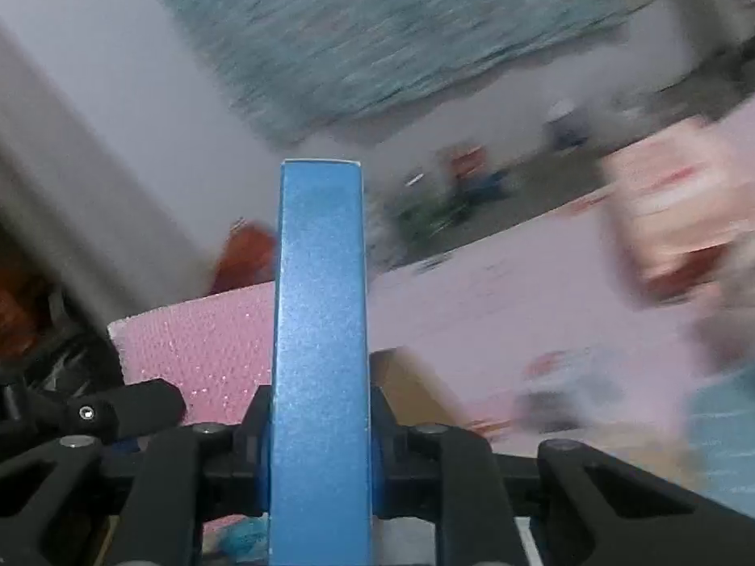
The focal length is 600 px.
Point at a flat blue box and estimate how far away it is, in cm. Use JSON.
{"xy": [319, 349], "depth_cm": 10.7}
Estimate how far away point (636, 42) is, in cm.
143.5
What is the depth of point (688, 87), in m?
1.394
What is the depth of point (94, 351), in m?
1.982
